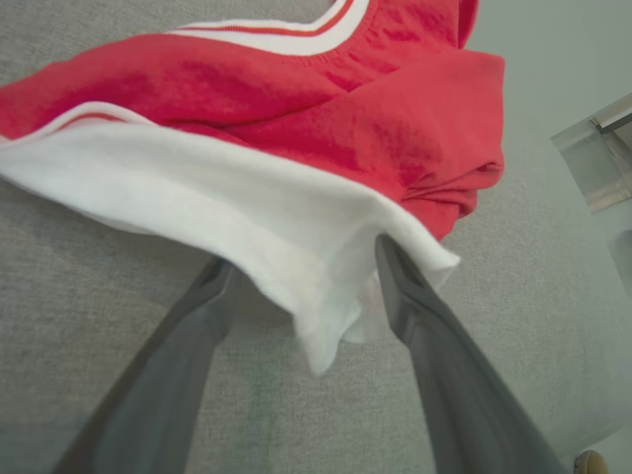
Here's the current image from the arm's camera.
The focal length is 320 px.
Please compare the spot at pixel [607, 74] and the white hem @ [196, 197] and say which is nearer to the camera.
the white hem @ [196, 197]
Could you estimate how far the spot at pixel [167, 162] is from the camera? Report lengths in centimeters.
approx. 9.2 cm
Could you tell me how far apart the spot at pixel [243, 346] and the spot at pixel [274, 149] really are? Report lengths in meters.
approx. 0.083 m
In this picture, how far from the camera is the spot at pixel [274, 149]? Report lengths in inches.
approx. 5.3 in
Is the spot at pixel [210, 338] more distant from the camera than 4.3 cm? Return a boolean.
true
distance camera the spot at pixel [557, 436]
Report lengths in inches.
approx. 10.3 in
